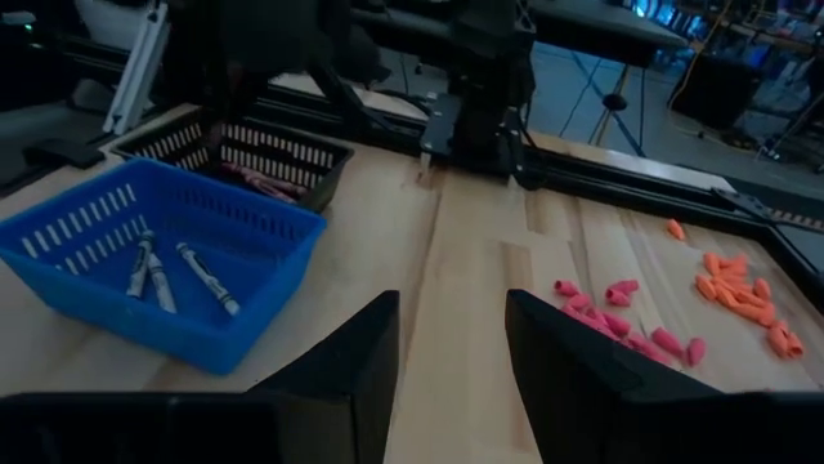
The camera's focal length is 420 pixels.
To get the silver-grey crayon at 147,237 centred in the shot as soon as possible, should the camera turn left or right?
=> Left.
Sliding the silver-grey crayon at 147,237 straight sideways out of the frame, which way is the longer trip, left or right?
=> Right.
Would the white-tipped crayon at 222,294 survive a crop that discards everything to the right of the gripper?
=> Yes.
Which sideways direction, left or right, would bring the gripper nearer to the white-tipped crayon at 222,294 as the camera sees it?
=> Left.
